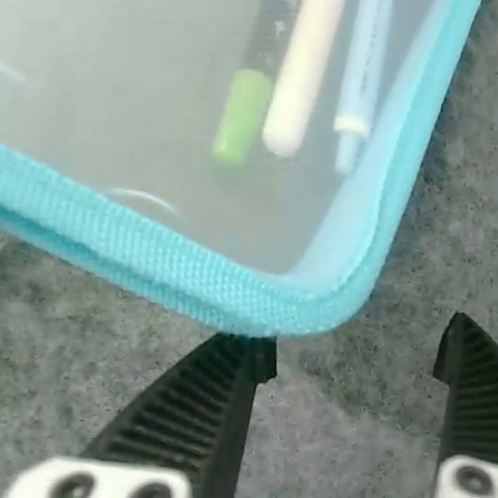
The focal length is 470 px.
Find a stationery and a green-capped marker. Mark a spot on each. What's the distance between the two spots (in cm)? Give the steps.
Stationery: pixel (299, 73), depth ≈ 16.8 cm
Green-capped marker: pixel (241, 115), depth ≈ 16.6 cm
Difference across the image ≈ 2.6 cm
Depth difference = 16.8 - 16.6 = 0.2 cm
Total distance = sqrt(difference across the image^2 + depth difference^2) = sqrt(2.6^2 + 0.2^2) = 2.6 cm
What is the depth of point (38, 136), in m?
0.162
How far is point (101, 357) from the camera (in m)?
0.170
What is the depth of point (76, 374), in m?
0.169
